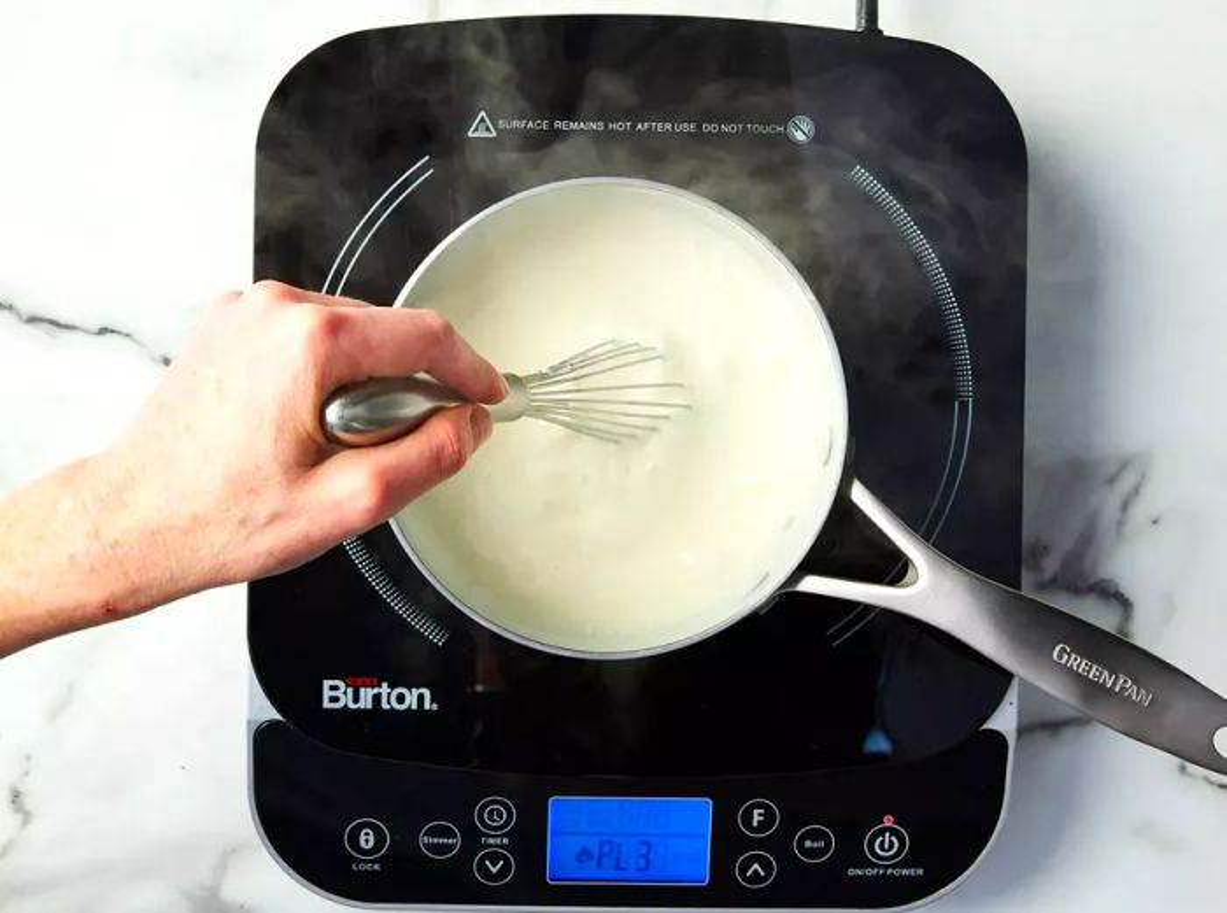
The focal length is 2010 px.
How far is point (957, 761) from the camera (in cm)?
81.0
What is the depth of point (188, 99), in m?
0.85
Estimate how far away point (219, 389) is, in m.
0.67
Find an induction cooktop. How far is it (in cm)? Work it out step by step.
Position in the image: (740, 703)
Opposite edges: (607, 906), (719, 23)
Size in the image = sqrt((719 - 607)^2 + (906 - 23)^2) = 890 px
Physical size ≈ 35.5 cm
Depth = focal length * physical size / size in the image = 2010 * 35.5 / 890 = 80.2 cm
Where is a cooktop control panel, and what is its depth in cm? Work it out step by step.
Position in the image: (621, 831)
Opposite edges: (263, 826), (989, 836)
Size in the image = sqrt((989 - 263)^2 + (836 - 826)^2) = 726 px
Physical size ≈ 29.2 cm
Depth = focal length * physical size / size in the image = 2010 * 29.2 / 726 = 80.8 cm
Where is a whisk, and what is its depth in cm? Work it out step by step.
Position in the image: (523, 400)
Opposite edges: (326, 414), (684, 386)
Size in the image = sqrt((684 - 326)^2 + (414 - 386)^2) = 359 px
Physical size ≈ 14.1 cm
Depth = focal length * physical size / size in the image = 2010 * 14.1 / 359 = 78.9 cm
